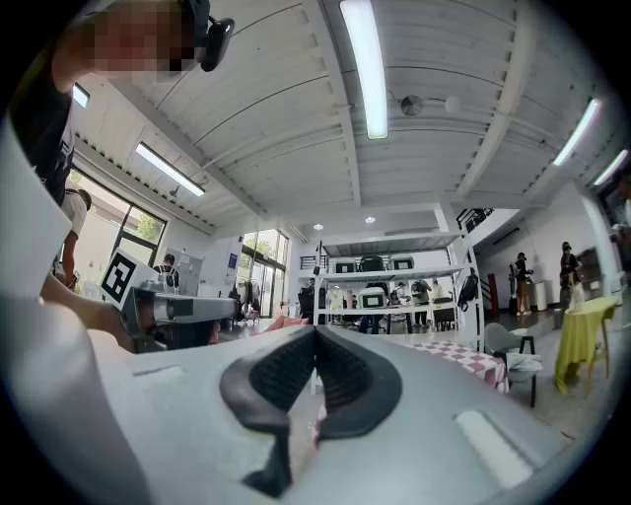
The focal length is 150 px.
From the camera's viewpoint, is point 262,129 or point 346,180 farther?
point 346,180

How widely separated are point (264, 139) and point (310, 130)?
23.38 inches

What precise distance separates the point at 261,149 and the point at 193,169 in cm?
128.1

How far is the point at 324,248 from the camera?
2.150 meters

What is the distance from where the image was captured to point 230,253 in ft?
14.554

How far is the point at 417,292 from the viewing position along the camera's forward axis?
3.896 m

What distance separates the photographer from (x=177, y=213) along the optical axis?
2.761 m

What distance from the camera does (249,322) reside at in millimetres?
4786

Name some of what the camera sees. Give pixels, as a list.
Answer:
- tablecloth (463, 356)

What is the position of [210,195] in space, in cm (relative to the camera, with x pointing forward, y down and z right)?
(257.2, -115.0, -213.5)

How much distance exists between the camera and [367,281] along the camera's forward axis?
2.237 metres

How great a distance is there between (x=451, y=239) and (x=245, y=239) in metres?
5.802

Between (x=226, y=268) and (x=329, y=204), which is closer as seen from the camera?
(x=329, y=204)

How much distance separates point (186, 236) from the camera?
3.062 meters

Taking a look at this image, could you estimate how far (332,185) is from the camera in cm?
240.6

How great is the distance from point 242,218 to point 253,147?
6.931 ft

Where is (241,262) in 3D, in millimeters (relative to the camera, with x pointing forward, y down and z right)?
(4986, 381, -2642)

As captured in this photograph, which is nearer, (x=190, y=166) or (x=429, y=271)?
(x=429, y=271)
